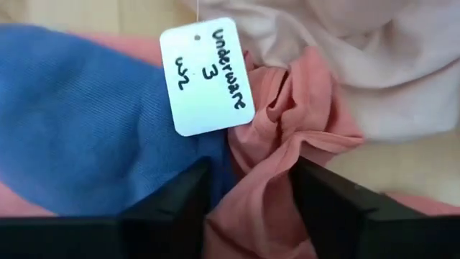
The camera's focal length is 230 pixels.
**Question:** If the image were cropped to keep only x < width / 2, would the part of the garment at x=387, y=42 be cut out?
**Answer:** yes

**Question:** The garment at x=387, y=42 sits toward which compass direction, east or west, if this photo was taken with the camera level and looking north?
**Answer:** east

